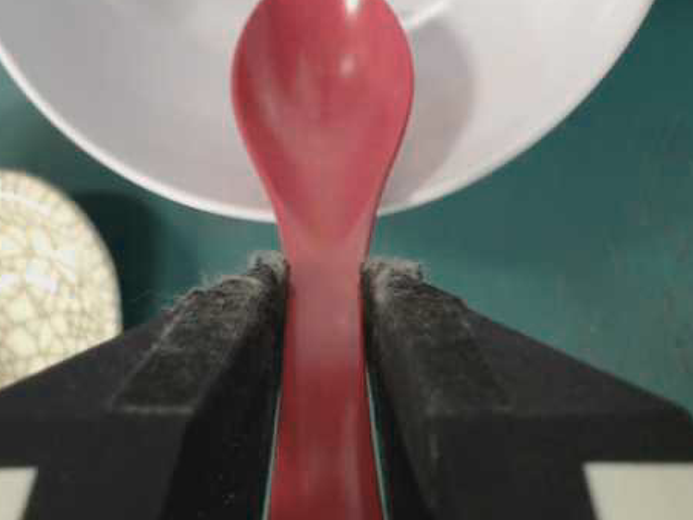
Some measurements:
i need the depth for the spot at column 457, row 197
26.3cm
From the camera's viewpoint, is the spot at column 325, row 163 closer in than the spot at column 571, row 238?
yes
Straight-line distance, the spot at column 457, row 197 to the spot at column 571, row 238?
3.1cm
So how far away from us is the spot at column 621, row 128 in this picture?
25.4cm
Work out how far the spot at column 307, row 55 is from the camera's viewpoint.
19.6cm
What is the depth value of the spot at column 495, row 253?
26.3cm
